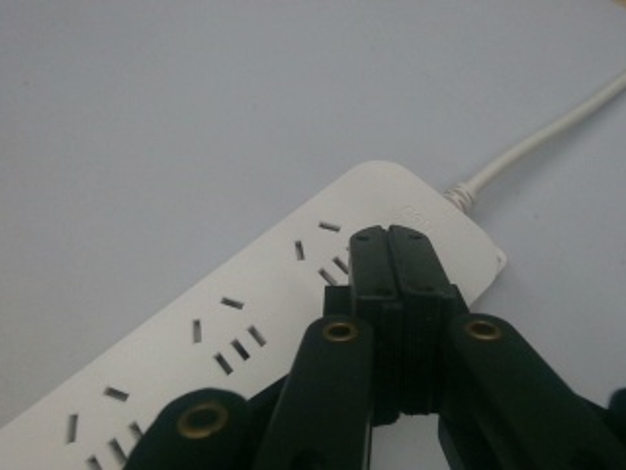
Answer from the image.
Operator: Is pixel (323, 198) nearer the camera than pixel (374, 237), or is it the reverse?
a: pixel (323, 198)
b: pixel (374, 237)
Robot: b
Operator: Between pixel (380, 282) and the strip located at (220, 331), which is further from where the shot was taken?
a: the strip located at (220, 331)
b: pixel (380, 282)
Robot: a
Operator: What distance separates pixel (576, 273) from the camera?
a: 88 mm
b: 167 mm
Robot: b
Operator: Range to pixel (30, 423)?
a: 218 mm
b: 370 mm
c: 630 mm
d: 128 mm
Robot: d
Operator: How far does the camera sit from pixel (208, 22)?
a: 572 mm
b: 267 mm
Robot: b
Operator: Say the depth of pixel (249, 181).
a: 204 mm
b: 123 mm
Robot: a
